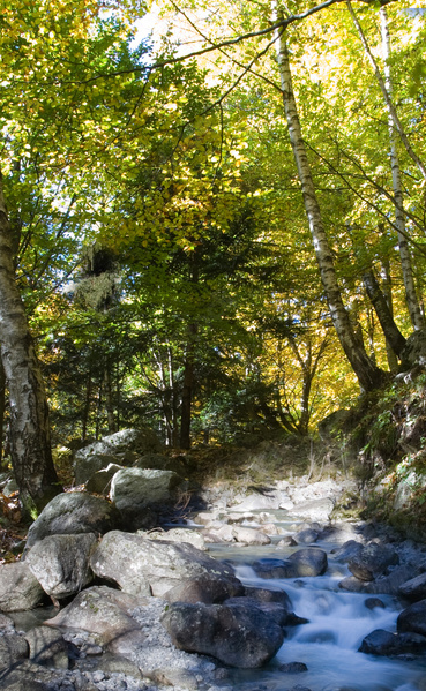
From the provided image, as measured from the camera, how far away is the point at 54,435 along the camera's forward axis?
1662 cm

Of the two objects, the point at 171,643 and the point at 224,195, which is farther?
the point at 224,195

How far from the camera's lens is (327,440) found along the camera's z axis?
1113cm

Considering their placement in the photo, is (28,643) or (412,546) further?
(412,546)

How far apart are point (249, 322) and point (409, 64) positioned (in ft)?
19.1

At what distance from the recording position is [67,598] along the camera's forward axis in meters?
5.27

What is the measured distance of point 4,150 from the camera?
1280 cm

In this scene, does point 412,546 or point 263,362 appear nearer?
point 412,546

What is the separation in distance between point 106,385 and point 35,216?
4295 mm

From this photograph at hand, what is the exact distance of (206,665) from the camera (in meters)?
4.38

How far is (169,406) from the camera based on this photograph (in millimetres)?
14858

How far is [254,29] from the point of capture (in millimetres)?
13518

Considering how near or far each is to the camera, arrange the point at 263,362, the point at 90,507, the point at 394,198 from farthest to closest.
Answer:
the point at 263,362 → the point at 394,198 → the point at 90,507

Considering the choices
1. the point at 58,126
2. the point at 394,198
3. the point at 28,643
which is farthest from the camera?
the point at 58,126

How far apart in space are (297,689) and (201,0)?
45.4 feet

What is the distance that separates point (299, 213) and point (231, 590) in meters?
9.37

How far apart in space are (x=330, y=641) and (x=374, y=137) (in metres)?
10.1

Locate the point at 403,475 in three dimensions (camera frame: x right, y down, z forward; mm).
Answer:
(2431, 1664, 7574)

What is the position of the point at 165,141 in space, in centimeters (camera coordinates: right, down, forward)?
(-81, -356, 1074)

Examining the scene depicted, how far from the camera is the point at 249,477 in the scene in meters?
11.5

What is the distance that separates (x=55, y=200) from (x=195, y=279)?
13.3ft

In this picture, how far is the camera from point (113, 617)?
4763mm

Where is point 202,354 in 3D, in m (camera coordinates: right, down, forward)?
(-0.20, 0.20, 12.53)
